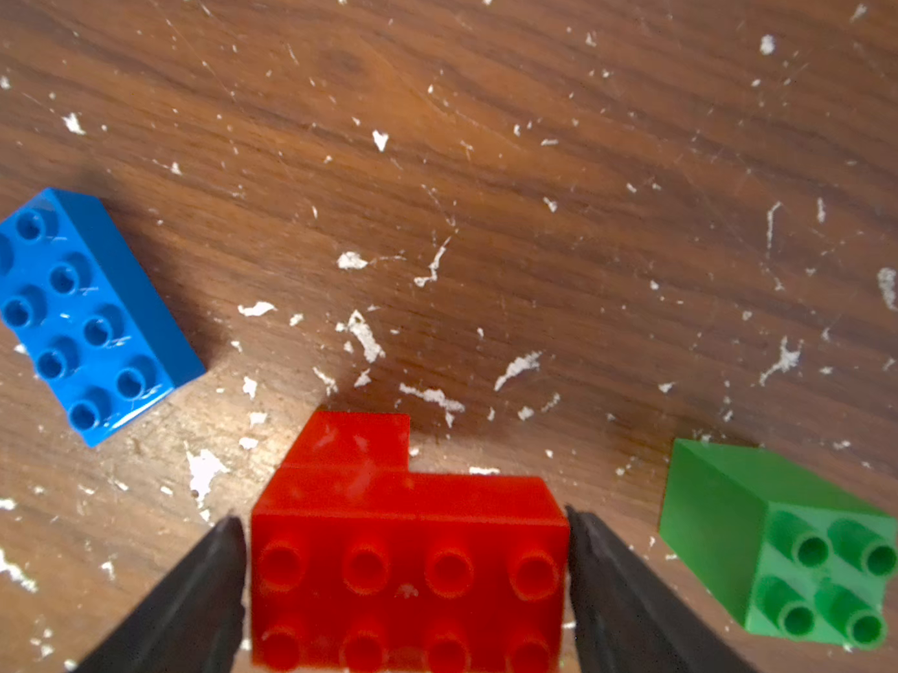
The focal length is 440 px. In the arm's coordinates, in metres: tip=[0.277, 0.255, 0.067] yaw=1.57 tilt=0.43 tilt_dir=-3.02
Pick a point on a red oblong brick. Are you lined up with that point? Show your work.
Red oblong brick: pixel (410, 577)
Spot straight below the gripper: (394, 544)
Offset right in the image ≈ 0.003 m
Offset up in the image ≈ 0.001 m
Image right, in the arm's axes = (cos(yaw), sin(yaw)) = (cos(1.57), sin(1.57)) = (0.001, 1.000)
Image up, in the arm's axes = (-sin(yaw), cos(yaw)) = (-1.000, 0.001)
Move = offset right × image right + offset up × image up = 0.003 × (0.001, 1.000) + 0.001 × (-1.000, 0.001) = (-0.001, 0.003) m
New position = tip + move = (0.277, 0.255) + (-0.001, 0.003) = (0.276, 0.258) m
Distance to move = √((-0.001)² + 0.003²) = 0.003 m
Lined up (within 0.02 m)? 0.003 < 0.02, so yes
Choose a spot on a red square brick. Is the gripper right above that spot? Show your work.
Red square brick: pixel (346, 442)
Spot straight below the gripper: (394, 544)
Offset right in the image ≈ -0.015 m
Offset up in the image ≈ 0.013 m
Image right, in the arm's axes = (cos(yaw), sin(yaw)) = (cos(1.57), sin(1.57)) = (0.001, 1.000)
Image up, in the arm's axes = (-sin(yaw), cos(yaw)) = (-1.000, 0.001)
Move = offset right × image right + offset up × image up = -0.015 × (0.001, 1.000) + 0.013 × (-1.000, 0.001) = (-0.013, -0.015) m
New position = tip + move = (0.277, 0.255) + (-0.013, -0.015) = (0.264, 0.240) m
Distance to move = √((-0.013)² + (-0.015)²) = 0.01985 m
Lined up (within 0.02 m)? 0.01985 < 0.02, so yes
